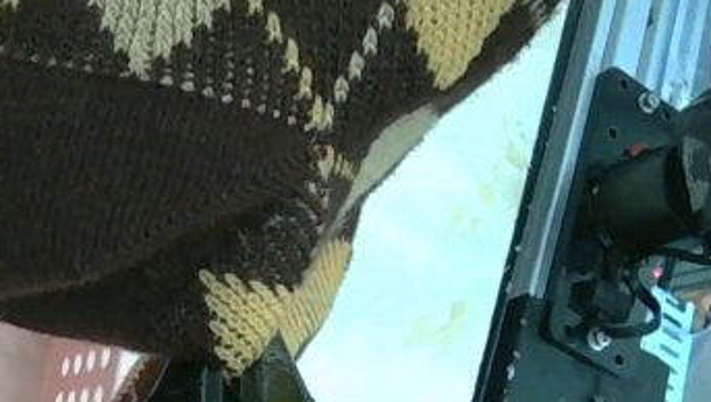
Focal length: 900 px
<question>Estimate the distance between the camera and the spot at pixel (473, 255). [mm] Just the number.</question>
<answer>527</answer>
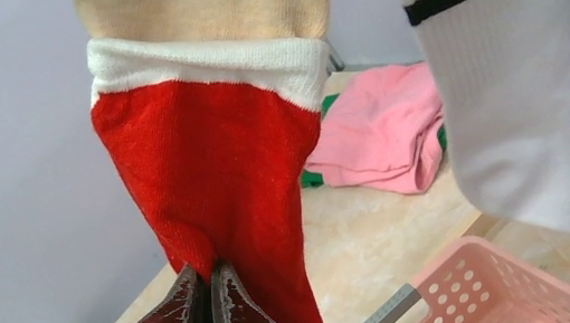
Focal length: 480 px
<question>Estimate the distance between the camera and the spot at pixel (62, 87). [mm] Just the number.</question>
<answer>753</answer>
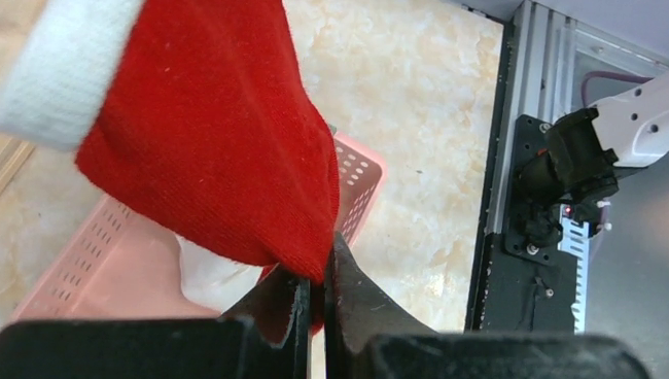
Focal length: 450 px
<question>Estimate the distance between the camera and the spot at pixel (379, 72). [mm] Just the number.</question>
<answer>583</answer>
